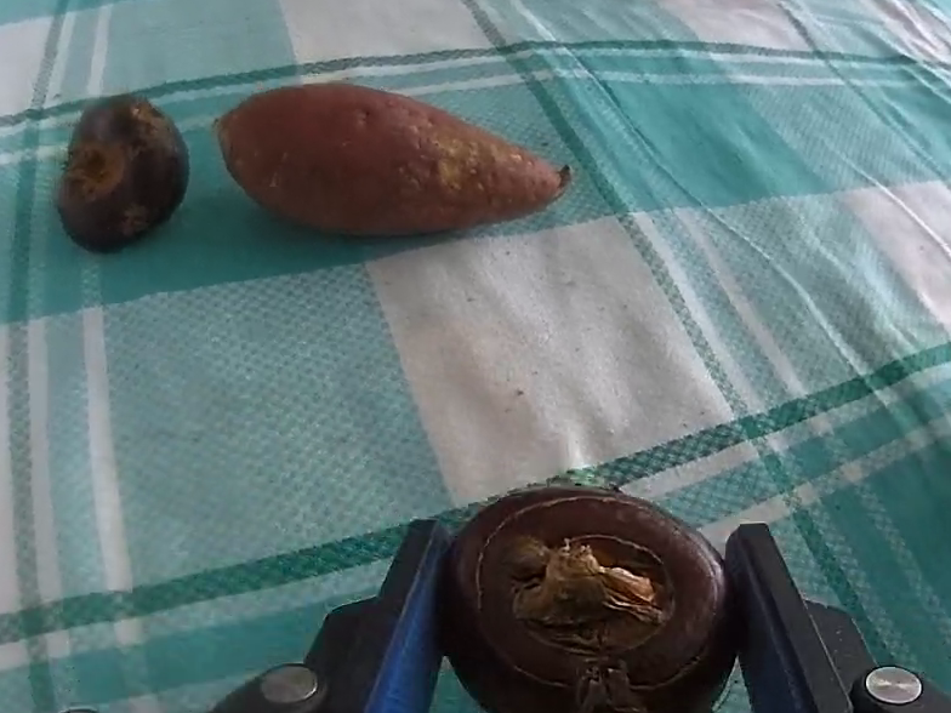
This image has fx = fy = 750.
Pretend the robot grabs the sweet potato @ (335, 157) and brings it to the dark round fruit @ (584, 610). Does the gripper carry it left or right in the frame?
Right

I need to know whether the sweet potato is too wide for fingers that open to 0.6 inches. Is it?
Yes

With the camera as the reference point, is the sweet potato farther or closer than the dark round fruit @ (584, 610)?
Farther

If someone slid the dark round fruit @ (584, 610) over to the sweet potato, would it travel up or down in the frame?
Up

